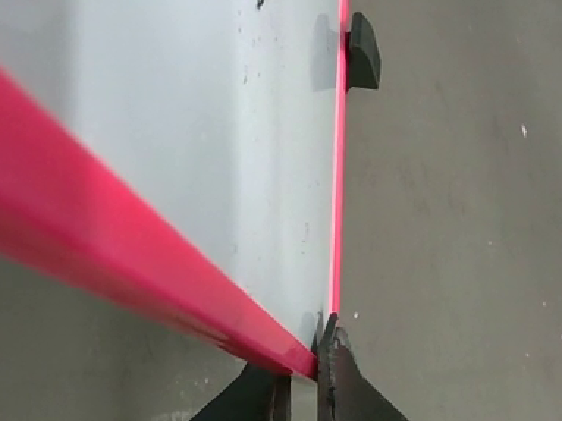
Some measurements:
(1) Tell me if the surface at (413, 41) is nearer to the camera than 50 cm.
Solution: yes
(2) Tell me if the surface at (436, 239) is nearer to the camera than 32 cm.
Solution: yes
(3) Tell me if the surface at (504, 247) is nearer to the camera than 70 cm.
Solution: yes
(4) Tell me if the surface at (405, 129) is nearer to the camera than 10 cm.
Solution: no
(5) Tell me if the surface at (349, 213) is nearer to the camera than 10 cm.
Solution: no
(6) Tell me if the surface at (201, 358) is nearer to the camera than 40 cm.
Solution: yes
